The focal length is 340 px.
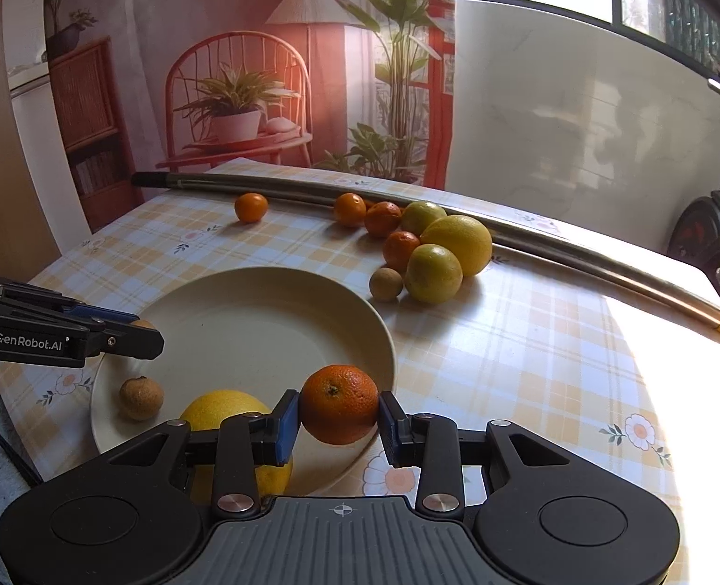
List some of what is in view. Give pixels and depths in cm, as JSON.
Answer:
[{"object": "orange", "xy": [339, 404], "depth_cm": 12.7}, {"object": "small brown fruit", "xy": [386, 285], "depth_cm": 27.8}, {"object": "yellow lemon", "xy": [224, 403], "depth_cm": 13.1}]

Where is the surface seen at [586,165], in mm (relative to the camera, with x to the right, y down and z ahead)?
(895, -517, 1102)

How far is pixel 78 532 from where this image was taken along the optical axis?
0.110 ft

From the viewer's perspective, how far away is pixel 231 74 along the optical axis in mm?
783

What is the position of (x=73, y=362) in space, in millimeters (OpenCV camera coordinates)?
(-126, 28, 114)

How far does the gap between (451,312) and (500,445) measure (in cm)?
20.8

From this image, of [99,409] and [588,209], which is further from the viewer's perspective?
[588,209]

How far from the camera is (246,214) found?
1.290 ft

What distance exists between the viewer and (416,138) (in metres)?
1.09

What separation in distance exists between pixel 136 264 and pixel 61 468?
25.1 cm

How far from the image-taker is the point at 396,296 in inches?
11.12

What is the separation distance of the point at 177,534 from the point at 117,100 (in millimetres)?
1072

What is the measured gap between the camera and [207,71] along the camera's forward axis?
749 mm

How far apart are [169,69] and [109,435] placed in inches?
37.72

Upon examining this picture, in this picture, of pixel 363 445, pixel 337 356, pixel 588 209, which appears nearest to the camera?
pixel 363 445

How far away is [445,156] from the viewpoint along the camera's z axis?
3.857 feet

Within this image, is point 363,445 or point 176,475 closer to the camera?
point 176,475

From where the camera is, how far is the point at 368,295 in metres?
0.29
